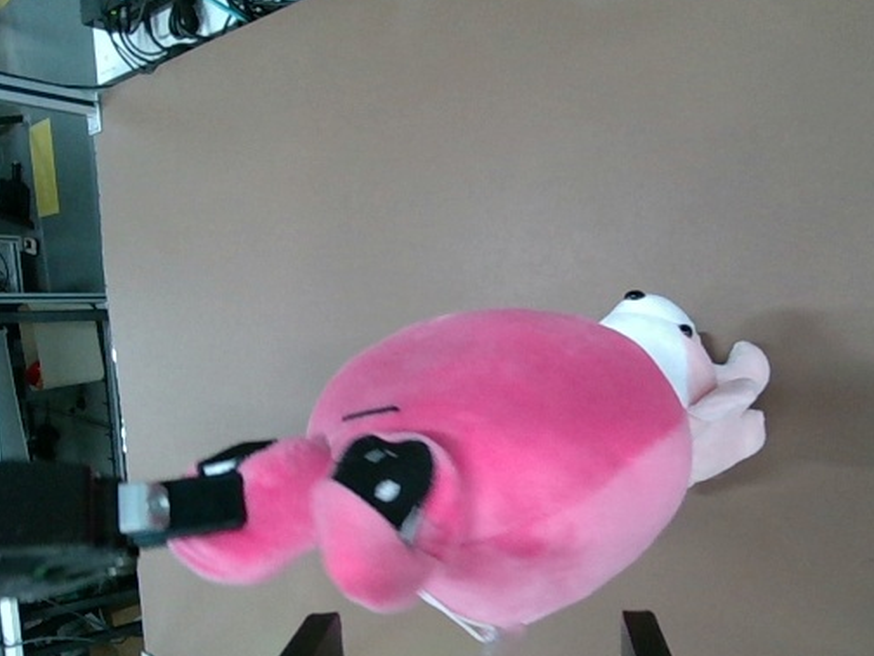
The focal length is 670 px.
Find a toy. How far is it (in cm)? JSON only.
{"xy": [521, 460], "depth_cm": 24.3}
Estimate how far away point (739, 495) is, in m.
0.575
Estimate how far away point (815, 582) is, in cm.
54.4
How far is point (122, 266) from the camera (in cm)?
128.0
